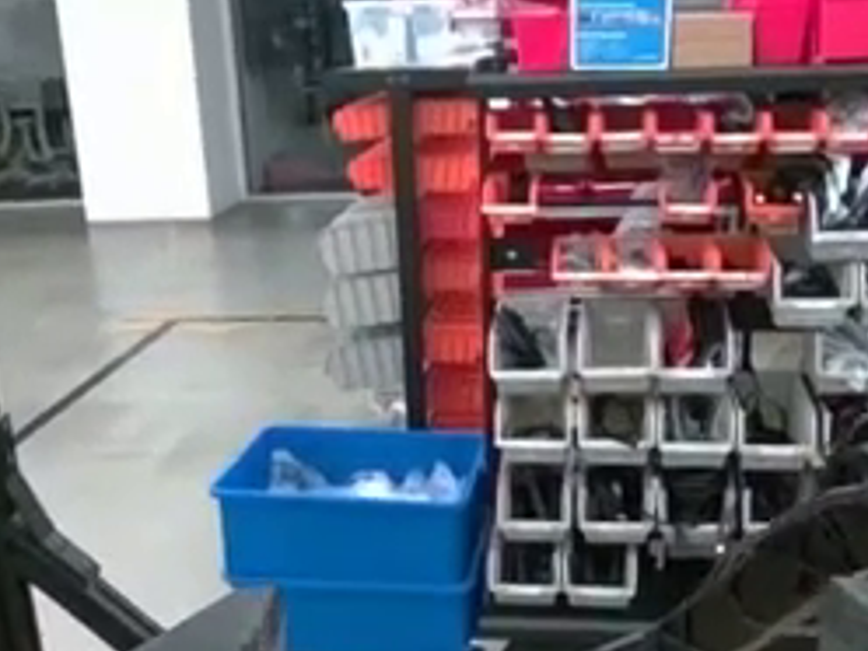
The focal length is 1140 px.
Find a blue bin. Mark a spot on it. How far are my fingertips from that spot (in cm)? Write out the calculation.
Where the fingertips would meet: pixel (548, 627), depth ≈ 10.9 cm
Blue bin: pixel (320, 537), depth ≈ 235.3 cm
Ahead = object depth − fingertip depth = 235.3 − 10.9 = 224.4 cm
Right of the fingertips ≈ -25.5 cm
Down from the fingertips ≈ 19.5 cm
Straight-line distance = √(ahead² + right² + down²) = √(224.4² + (-25.5)² + 19.5²) = 226.7 cm
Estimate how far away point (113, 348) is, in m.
4.606
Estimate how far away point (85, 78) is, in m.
5.636
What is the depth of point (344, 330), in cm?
283.6
